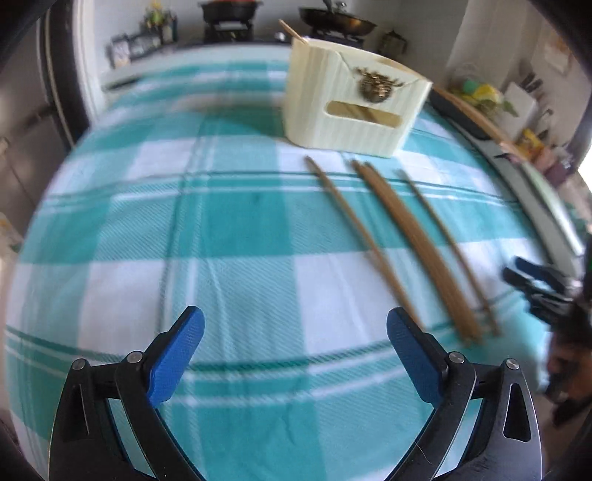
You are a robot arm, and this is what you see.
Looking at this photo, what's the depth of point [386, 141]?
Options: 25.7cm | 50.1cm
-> 25.7cm
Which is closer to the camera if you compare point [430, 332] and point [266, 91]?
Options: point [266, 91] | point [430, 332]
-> point [430, 332]
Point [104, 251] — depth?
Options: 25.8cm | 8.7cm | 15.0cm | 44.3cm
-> 15.0cm
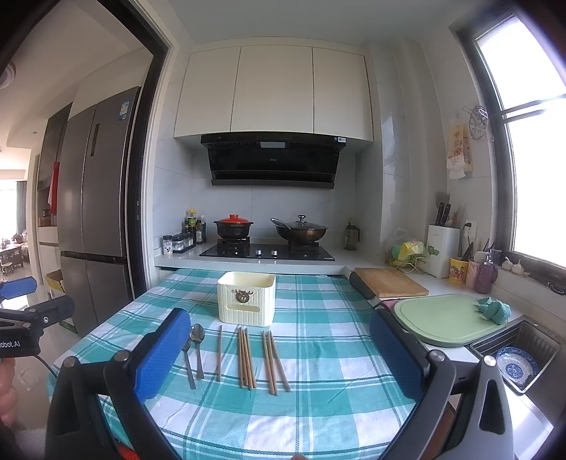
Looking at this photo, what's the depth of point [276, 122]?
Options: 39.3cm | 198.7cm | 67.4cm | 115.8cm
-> 115.8cm
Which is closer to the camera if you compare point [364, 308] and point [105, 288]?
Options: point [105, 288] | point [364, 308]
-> point [364, 308]
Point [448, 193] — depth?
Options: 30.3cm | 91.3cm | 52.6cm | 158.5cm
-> 91.3cm
